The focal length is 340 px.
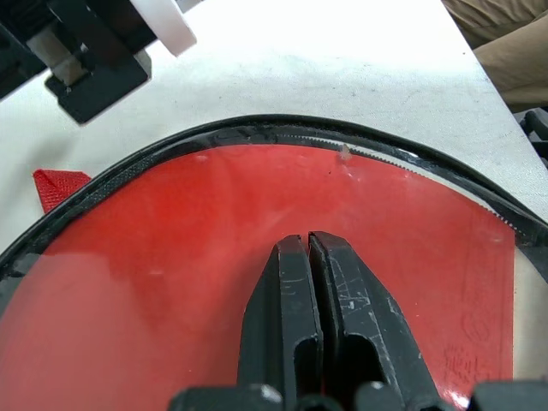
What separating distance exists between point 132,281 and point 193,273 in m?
0.021

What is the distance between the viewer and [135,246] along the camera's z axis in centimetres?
11.9

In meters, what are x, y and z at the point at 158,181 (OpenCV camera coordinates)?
(-0.046, -0.011, 0.133)

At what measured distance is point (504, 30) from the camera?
756mm

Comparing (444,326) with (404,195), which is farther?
(404,195)

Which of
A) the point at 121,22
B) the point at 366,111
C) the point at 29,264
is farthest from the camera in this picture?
the point at 366,111

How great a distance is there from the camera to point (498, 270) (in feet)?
0.365

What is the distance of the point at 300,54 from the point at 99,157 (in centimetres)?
13.8

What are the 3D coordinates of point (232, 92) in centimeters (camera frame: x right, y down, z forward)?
(-2.5, -6.9, 19.7)

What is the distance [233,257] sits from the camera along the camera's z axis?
11.5 cm

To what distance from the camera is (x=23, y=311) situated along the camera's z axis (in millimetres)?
110

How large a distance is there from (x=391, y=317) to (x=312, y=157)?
83mm

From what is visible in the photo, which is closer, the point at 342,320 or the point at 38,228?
the point at 342,320

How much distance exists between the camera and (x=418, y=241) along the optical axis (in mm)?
116

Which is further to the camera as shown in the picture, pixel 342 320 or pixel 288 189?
pixel 288 189

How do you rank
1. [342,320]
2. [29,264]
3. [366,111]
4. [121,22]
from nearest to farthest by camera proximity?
[342,320] → [121,22] → [29,264] → [366,111]

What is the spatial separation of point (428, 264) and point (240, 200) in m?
0.069

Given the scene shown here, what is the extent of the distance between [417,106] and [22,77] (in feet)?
0.570

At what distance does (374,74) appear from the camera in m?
0.200

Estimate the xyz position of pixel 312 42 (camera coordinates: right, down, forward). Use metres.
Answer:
(0.025, -0.113, 0.224)

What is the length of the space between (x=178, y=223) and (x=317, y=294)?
66mm

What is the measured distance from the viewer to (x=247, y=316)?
7.0cm

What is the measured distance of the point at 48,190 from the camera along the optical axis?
150mm
